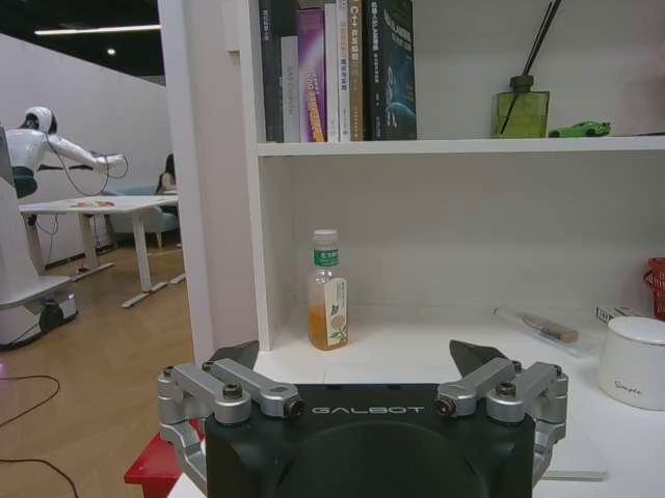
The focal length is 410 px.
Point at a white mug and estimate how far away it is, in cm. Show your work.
Position in the image: (636, 362)
Opposite edges: (631, 315), (631, 406)
Apparent span = 406 - 315 = 91 px
Actual span ~ 12.0 cm
Distance from the camera = focal length * actual span / apparent span = 410 * 12.0 / 91 = 54.1 cm
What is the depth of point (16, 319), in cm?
241.3
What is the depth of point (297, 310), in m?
0.884
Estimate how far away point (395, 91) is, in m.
0.686
